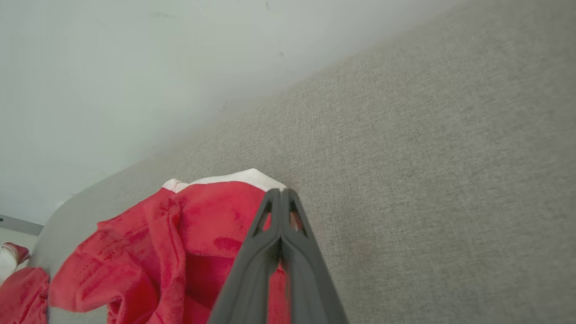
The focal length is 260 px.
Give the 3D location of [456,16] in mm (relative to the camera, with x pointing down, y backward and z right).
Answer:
(-124, -227, 142)

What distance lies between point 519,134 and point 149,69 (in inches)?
23.76

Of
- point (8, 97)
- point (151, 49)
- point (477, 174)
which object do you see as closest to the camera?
point (477, 174)

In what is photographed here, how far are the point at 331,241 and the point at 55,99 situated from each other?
74.7cm

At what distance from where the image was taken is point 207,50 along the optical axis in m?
0.52

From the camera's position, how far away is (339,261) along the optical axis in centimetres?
16.5

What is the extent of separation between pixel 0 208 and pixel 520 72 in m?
1.54

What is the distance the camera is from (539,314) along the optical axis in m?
0.11

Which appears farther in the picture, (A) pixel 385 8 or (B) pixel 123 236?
(A) pixel 385 8

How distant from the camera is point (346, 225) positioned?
0.17 metres

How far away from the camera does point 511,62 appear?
17.8 centimetres

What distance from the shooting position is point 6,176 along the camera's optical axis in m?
0.88

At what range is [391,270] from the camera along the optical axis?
5.85 inches

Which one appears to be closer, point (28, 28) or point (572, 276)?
point (572, 276)

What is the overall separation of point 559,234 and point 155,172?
394mm

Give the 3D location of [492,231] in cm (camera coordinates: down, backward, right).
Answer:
(3.7, -13.5, 10.9)

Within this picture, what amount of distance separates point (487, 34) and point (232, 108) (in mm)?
527

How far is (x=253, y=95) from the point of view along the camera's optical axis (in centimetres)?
61.2

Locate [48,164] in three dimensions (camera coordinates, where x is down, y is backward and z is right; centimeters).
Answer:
(0.8, -82.4, -78.8)

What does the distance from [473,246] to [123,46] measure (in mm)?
611

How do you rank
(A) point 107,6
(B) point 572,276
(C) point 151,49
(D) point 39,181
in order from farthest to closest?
(D) point 39,181 → (C) point 151,49 → (A) point 107,6 → (B) point 572,276

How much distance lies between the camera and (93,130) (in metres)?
0.70

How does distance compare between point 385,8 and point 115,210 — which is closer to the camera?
point 115,210
